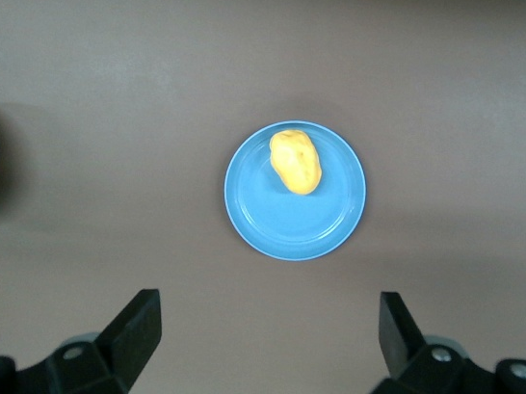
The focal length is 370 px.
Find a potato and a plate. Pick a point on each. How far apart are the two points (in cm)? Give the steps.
Potato: pixel (294, 158), depth ≈ 48.7 cm
Plate: pixel (288, 225), depth ≈ 54.3 cm
Gap across the image ≈ 9.8 cm
Depth gap = 54.3 − 48.7 = 5.6 cm
Distance = √(gap across the image² + depth gap²) = √(9.8² + 5.6²) = 11.3 cm
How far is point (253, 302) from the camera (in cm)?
56.2
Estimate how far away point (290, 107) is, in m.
0.543
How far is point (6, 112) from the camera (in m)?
0.545
